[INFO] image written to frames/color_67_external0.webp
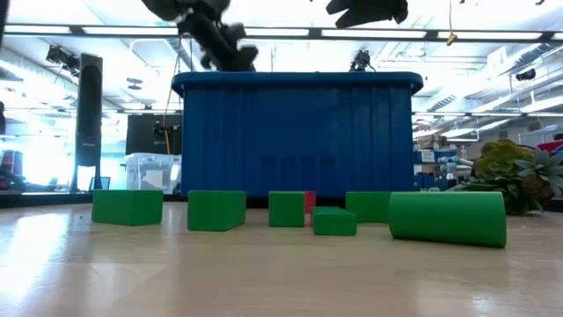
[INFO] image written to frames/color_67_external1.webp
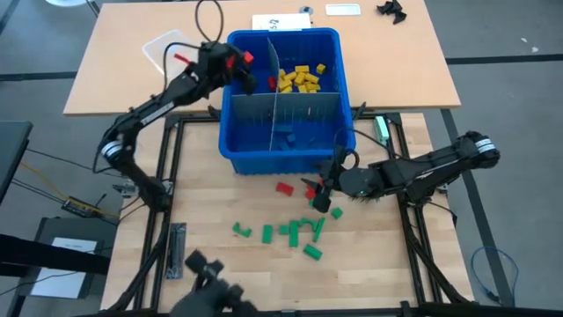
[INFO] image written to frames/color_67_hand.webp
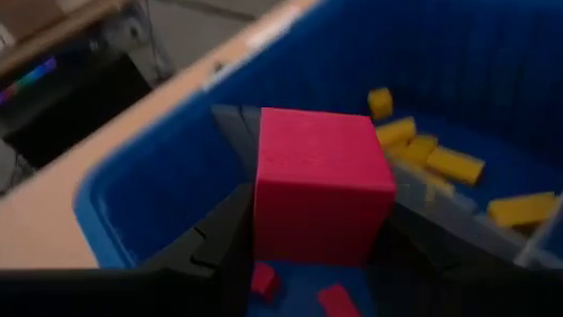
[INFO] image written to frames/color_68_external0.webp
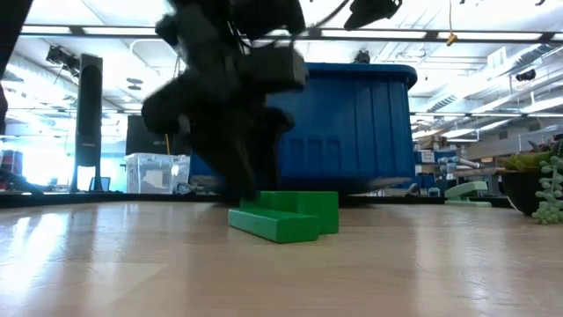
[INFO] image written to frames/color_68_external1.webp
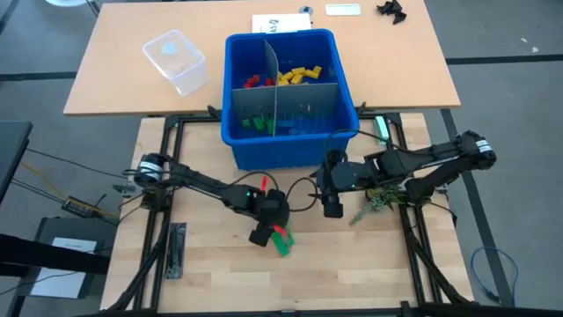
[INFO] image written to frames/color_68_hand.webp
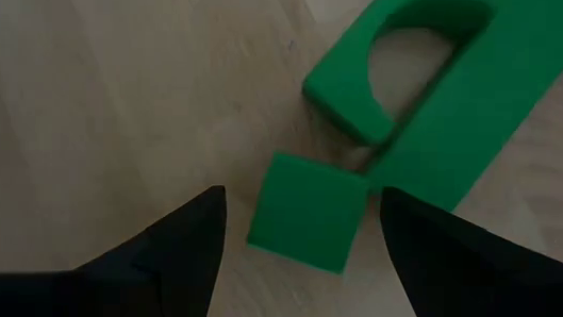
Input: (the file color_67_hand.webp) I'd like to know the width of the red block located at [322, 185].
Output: 3.2cm
